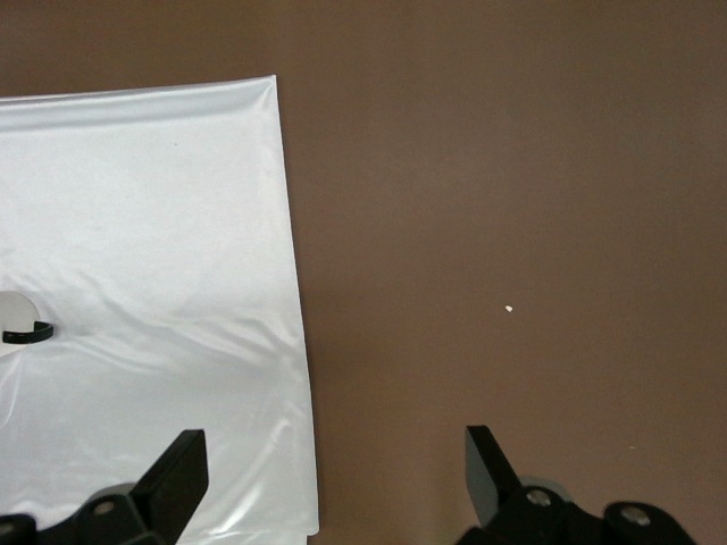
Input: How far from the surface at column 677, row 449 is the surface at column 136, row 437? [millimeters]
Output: 826 millimeters
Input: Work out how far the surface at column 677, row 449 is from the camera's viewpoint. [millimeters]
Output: 672 millimeters
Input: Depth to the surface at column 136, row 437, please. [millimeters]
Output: 654 millimeters
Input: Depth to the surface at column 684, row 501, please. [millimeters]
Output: 682 millimeters
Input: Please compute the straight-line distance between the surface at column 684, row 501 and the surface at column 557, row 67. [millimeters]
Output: 688 millimeters
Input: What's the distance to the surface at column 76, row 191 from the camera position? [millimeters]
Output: 613 millimeters
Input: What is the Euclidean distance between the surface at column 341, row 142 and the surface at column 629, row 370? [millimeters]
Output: 545 millimeters
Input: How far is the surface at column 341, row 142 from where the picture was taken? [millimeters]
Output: 613 millimeters
